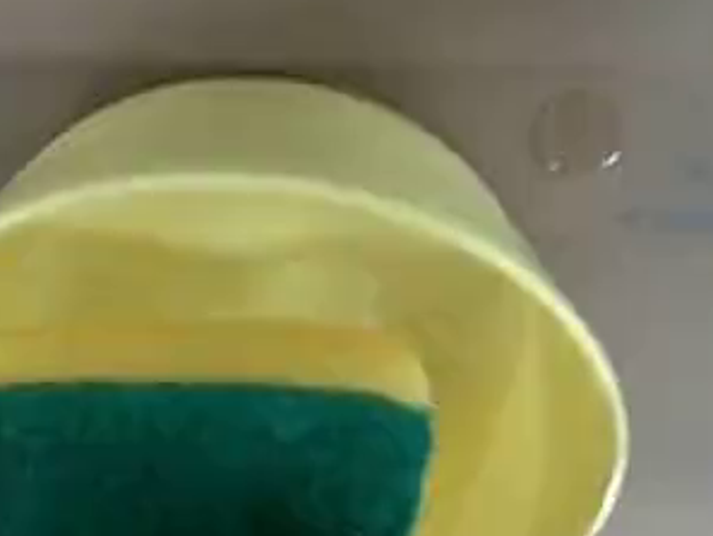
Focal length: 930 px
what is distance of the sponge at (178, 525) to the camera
around 109 millimetres
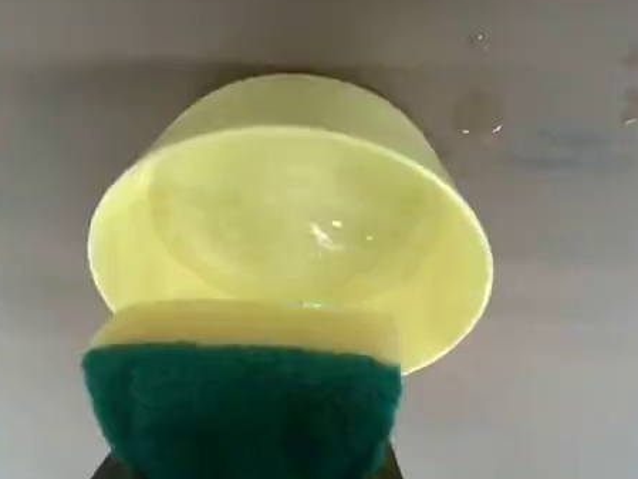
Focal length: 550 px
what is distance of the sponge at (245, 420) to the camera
around 109 millimetres
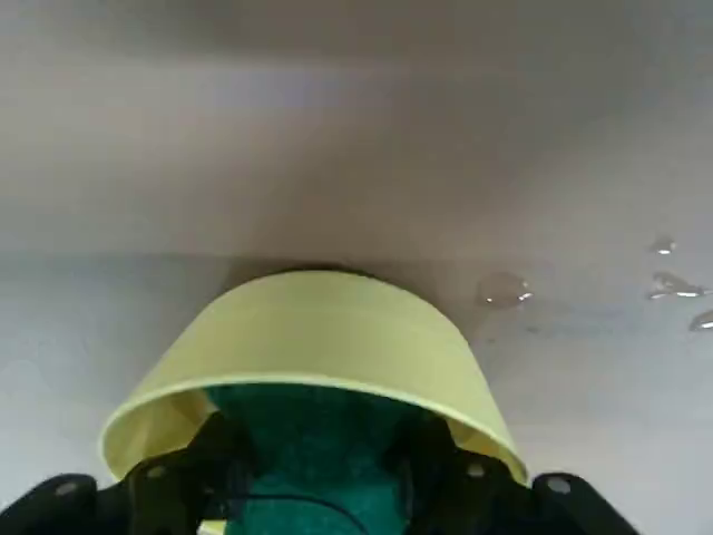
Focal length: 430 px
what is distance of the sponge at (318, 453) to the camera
around 119 millimetres
